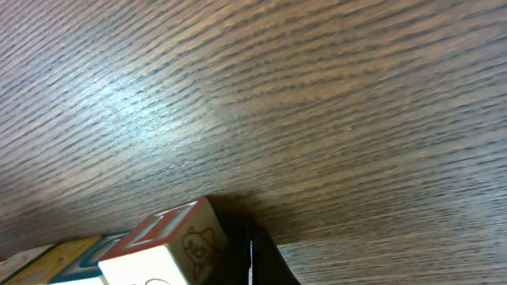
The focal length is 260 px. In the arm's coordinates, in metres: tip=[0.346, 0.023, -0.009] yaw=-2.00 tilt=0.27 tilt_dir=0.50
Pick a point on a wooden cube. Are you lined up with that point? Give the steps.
Wooden cube: at (166, 253)
Spot straight below the gripper: (252, 229)
Offset right in the image ≈ -0.018 m
Offset up in the image ≈ 0.009 m (measured in the arm's xy plane; from this camera angle, the point appears below the landing spot)
Image right, in the arm's axes = (cos(yaw), sin(yaw)) = (cos(-2.00), sin(-2.00)) = (-0.416, -0.909)
Image up, in the arm's axes = (-sin(yaw), cos(yaw)) = (0.909, -0.416)
Move = offset right × image right + offset up × image up = -0.018 × (-0.416, -0.909) + 0.009 × (0.909, -0.416) = (0.016, 0.013) m
New position = tip + move = (0.346, 0.023) + (0.016, 0.013) = (0.362, 0.036) m
Distance to move = √(0.016² + 0.013²) = 0.021 m
Lined up (within 0.02 m)? 0.021 ≥ 0.02, so no
